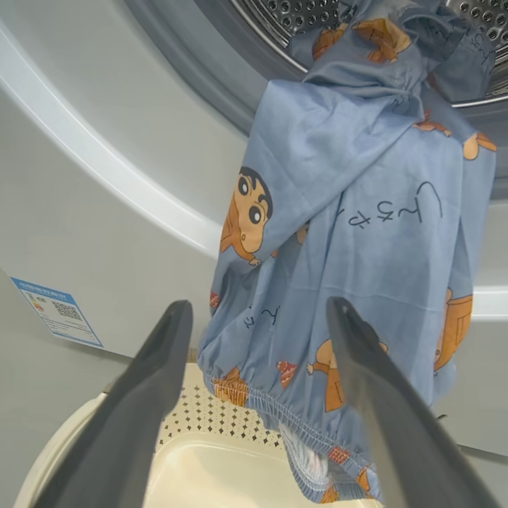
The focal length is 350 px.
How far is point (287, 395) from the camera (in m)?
0.204
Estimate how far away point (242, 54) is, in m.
0.152
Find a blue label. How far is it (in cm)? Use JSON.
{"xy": [57, 310], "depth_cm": 32.9}
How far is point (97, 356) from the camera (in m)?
0.395
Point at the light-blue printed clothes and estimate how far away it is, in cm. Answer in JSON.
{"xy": [365, 212], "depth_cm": 16.0}
